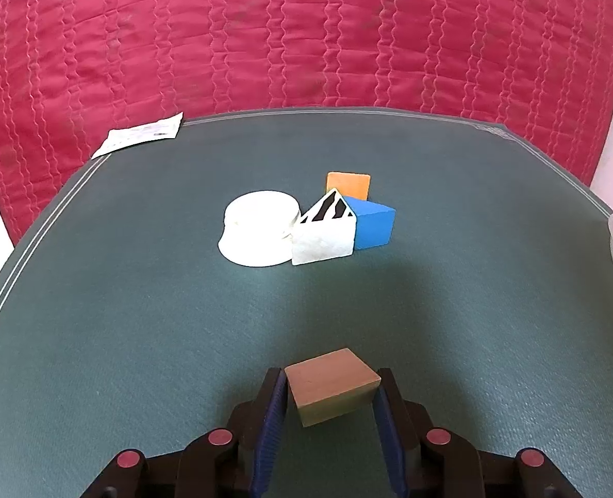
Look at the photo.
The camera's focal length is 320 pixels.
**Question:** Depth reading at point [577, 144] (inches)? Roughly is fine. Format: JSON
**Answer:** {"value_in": 25}

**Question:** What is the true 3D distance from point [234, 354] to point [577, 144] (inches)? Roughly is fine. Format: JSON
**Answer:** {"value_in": 39}

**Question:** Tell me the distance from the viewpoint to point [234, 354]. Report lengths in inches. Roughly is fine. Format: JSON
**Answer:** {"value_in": 6}

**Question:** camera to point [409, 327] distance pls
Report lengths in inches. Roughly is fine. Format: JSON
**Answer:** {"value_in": 6}

